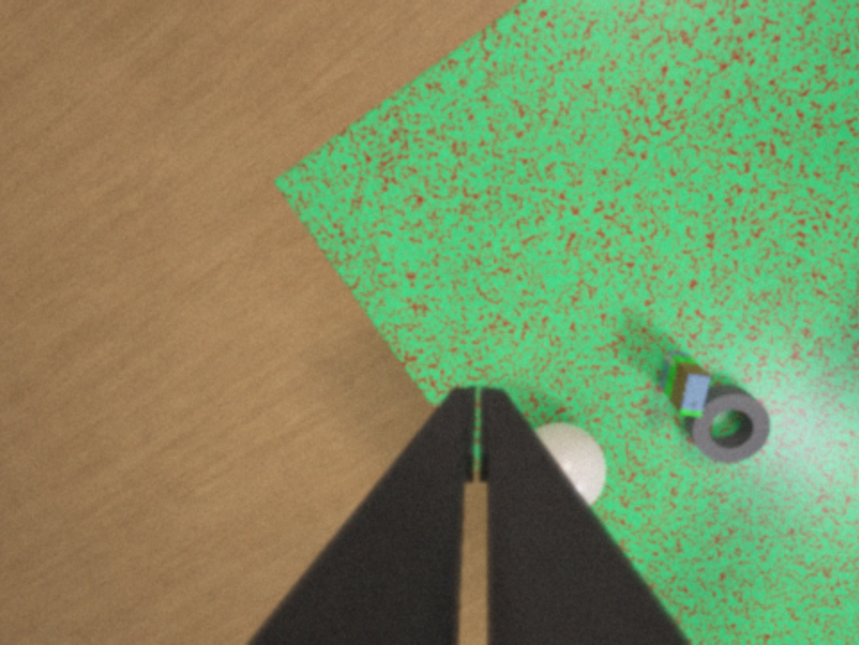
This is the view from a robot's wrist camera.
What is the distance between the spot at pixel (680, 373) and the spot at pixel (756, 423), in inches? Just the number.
3.1
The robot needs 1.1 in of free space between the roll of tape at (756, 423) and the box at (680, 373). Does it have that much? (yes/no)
No
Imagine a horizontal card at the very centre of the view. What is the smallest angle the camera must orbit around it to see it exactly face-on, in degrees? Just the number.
18
